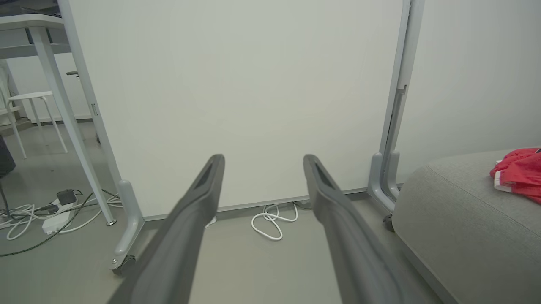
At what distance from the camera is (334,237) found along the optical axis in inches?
2.70

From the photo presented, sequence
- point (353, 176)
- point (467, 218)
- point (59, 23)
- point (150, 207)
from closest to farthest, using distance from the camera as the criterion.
point (467, 218) < point (59, 23) < point (150, 207) < point (353, 176)

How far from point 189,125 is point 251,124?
0.662 ft

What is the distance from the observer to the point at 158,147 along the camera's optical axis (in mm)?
684

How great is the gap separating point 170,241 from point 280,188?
77.4 centimetres

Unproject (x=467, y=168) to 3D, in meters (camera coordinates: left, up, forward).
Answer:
(-0.469, -0.055, 0.474)

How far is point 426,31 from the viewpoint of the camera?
2.195 feet

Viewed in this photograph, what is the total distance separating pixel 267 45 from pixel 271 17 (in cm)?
7.6

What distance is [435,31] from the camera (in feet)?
2.20

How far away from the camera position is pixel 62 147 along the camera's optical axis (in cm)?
177.1

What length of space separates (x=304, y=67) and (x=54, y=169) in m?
1.86

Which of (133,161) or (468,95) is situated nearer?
(133,161)

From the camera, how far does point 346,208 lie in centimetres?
7.0

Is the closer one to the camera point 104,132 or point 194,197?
point 194,197

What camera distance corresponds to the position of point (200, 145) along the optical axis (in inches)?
27.72

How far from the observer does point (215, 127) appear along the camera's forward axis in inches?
27.10

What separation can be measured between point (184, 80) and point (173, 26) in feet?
0.48

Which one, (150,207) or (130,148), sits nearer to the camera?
(130,148)

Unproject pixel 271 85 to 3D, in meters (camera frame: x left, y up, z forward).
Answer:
(-0.004, 0.195, 0.664)

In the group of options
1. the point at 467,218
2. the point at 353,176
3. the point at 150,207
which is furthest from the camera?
the point at 353,176

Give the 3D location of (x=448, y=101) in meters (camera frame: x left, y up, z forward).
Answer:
(-0.694, 0.172, 0.783)

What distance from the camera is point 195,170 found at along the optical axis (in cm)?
73.3

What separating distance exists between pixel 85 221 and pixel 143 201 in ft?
1.26
